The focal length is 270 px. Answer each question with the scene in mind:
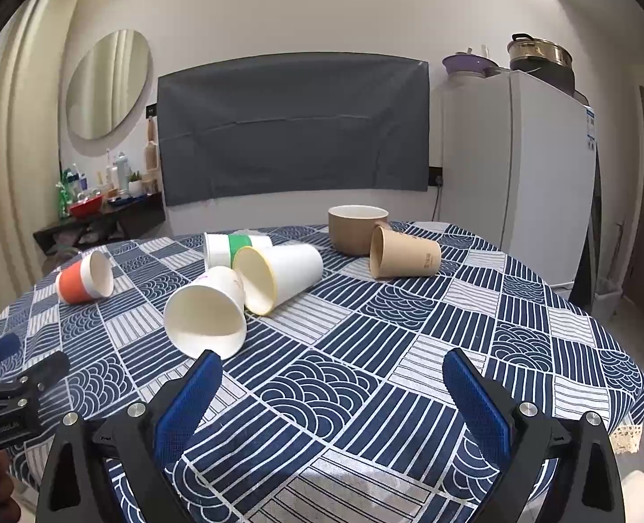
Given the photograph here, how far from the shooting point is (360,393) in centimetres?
19.1

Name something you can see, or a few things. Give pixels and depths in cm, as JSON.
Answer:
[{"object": "brown mug", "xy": [356, 228], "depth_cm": 41.5}, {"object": "brown paper cup", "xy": [403, 253], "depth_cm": 34.1}, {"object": "white fridge", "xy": [517, 170], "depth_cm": 62.2}, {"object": "yellow-rimmed cup", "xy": [279, 277], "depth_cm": 27.2}]

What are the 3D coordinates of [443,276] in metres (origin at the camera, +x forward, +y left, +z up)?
(0.373, -0.178, -0.020)

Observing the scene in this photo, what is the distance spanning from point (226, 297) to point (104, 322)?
22.1 cm

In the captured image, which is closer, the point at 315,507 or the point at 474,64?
the point at 315,507

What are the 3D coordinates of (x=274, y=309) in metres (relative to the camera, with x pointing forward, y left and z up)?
(0.305, 0.054, -0.054)

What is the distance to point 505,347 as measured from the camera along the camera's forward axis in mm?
221

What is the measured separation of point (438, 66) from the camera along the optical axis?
0.93 metres

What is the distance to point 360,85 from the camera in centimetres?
95.5

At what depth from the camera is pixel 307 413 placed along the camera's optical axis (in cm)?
17.5

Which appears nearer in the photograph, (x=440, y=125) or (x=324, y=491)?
(x=324, y=491)

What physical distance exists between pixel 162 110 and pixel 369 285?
3.888 feet

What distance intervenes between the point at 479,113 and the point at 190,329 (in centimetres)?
105.1

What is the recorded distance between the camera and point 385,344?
0.802 feet

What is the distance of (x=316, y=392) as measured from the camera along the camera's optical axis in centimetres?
19.4

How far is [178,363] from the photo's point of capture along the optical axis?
21.7 centimetres

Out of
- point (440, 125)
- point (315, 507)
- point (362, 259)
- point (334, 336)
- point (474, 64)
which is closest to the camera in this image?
point (315, 507)

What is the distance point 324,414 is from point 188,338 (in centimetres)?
14.0
